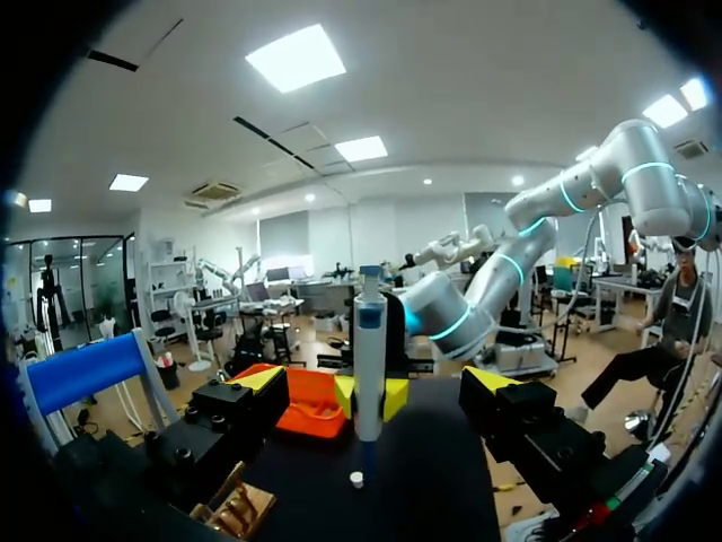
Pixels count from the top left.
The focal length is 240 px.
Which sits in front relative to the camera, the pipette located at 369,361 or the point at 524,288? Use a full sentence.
Comparing the pipette located at 369,361 and the point at 524,288, the smaller distance from the camera belongs to the pipette located at 369,361.
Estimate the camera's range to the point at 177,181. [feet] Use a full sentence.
Looking through the camera, the point at 177,181 is about 8.1 ft away.
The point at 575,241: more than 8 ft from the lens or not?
Yes
